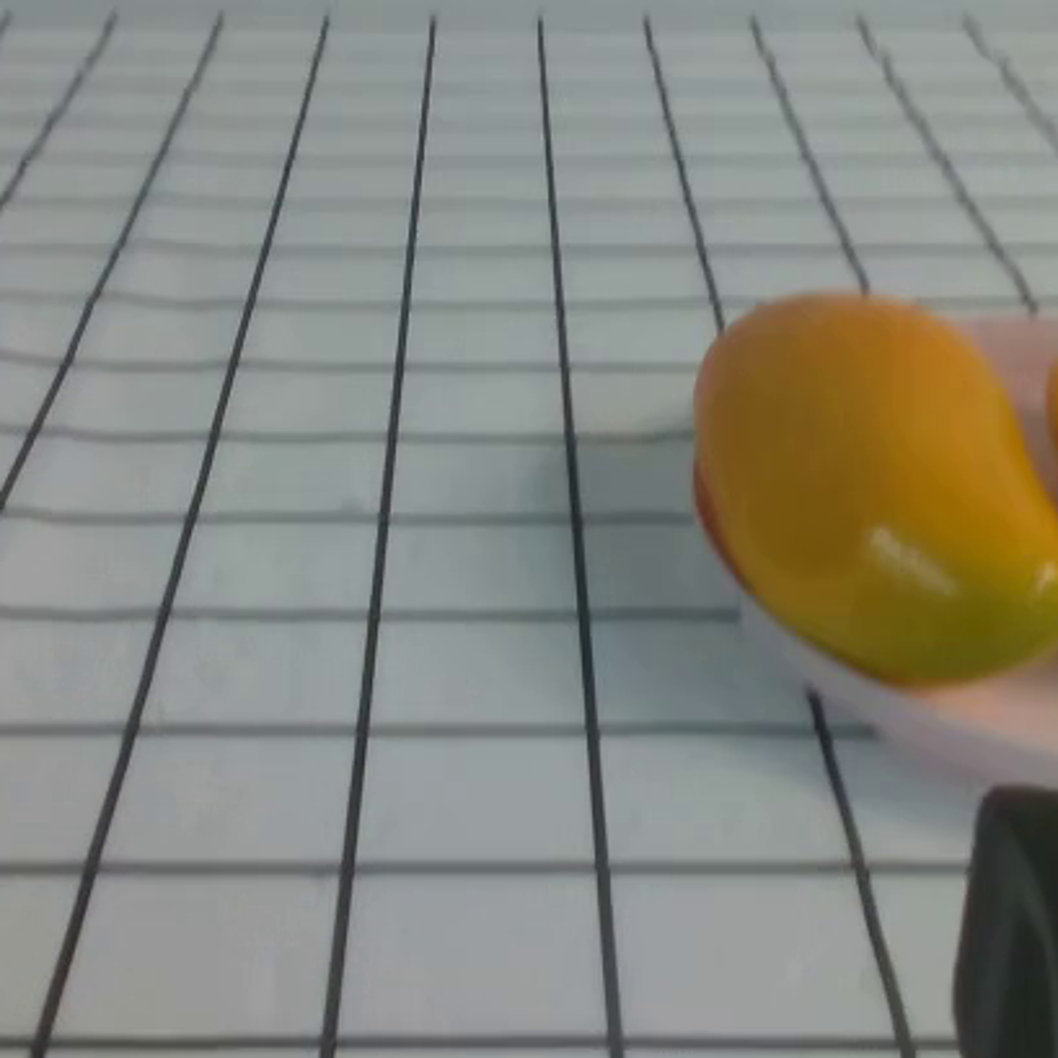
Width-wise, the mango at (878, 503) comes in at 6.4cm.
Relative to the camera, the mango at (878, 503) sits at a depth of 30.5cm.
